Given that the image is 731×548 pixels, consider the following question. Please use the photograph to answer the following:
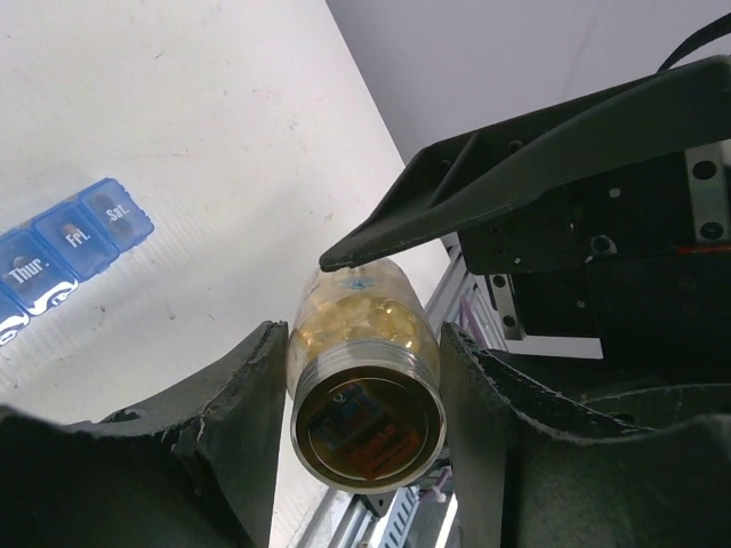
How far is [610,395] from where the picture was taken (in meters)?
0.150

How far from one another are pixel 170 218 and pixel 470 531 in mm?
278

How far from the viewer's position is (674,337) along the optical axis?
0.512 ft

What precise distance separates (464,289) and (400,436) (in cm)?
56.9

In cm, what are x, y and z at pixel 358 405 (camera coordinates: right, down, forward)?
(-0.2, 3.1, 10.9)

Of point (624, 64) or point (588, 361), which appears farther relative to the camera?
point (624, 64)

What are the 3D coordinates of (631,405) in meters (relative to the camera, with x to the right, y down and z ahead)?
(0.089, 0.043, 0.149)

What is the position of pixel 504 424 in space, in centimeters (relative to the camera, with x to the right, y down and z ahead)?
(2.4, 2.6, 7.9)

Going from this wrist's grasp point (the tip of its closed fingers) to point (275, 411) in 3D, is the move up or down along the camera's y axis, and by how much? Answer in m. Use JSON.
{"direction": "down", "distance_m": 0.019}

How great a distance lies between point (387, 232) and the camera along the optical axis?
0.133 metres

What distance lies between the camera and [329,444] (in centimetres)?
11.1

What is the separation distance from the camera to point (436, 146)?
7.12 inches

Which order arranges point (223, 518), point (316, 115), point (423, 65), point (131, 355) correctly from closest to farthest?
point (223, 518), point (131, 355), point (316, 115), point (423, 65)

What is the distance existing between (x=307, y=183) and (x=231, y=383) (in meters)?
0.361

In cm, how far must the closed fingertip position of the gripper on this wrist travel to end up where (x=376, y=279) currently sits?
1.8

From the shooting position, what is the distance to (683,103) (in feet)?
0.390

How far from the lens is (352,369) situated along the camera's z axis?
107mm

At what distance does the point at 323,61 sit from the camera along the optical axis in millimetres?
501

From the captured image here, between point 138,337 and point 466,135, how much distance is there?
0.225 metres

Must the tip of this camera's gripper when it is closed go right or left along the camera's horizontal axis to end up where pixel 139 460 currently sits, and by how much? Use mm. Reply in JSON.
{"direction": "left", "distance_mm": 27}

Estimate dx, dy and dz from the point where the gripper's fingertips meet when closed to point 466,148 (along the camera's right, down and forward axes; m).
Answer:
(0.036, -0.065, 0.013)

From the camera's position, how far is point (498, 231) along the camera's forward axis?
0.183 meters

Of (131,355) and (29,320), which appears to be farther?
(131,355)

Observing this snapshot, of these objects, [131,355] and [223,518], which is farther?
[131,355]

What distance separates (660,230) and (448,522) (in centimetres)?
44.1

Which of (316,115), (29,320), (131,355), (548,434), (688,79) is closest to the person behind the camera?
(548,434)

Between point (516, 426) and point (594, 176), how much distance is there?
0.123 m
